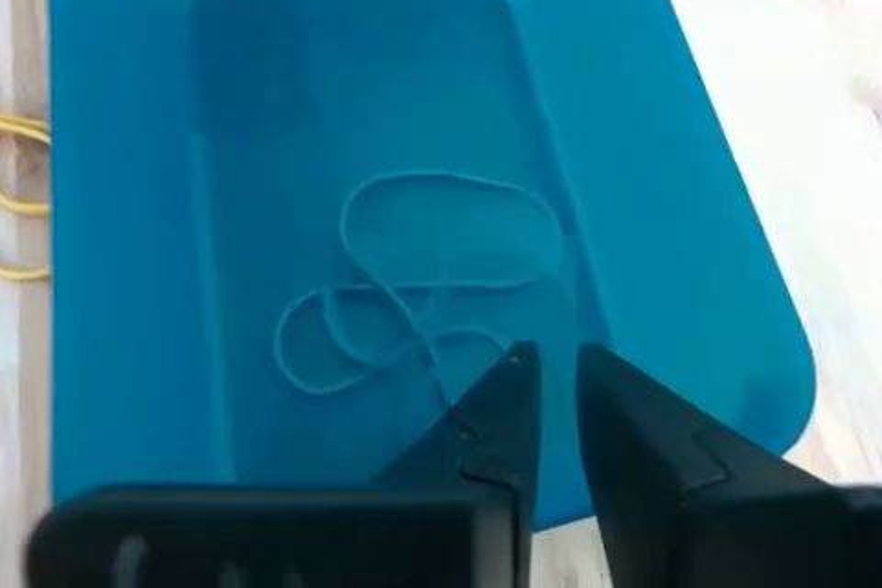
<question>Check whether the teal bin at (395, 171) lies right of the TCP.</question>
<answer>Nope.</answer>
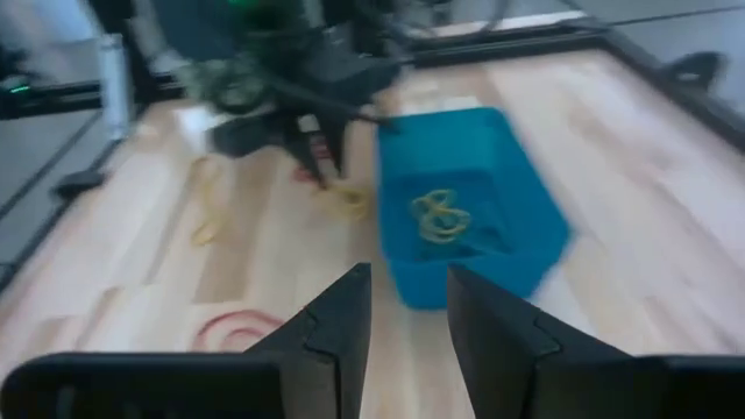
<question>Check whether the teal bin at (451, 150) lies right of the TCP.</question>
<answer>Yep.</answer>
